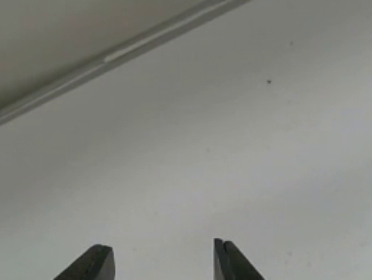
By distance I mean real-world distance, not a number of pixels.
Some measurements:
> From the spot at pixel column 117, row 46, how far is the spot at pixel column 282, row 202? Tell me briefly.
Straight line: 13.2 inches.
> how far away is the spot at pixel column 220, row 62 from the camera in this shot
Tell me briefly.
I'd estimate 23.2 inches.
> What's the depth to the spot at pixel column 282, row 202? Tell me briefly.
18.5 inches, roughly.
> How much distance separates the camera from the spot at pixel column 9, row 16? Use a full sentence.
The camera is 25.7 inches from the spot at pixel column 9, row 16.
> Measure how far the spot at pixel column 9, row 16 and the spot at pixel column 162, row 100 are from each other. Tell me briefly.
Best guess: 8.1 inches.
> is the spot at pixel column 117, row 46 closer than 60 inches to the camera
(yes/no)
yes
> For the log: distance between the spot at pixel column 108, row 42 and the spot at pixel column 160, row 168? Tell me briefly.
Roughly 8.6 inches.
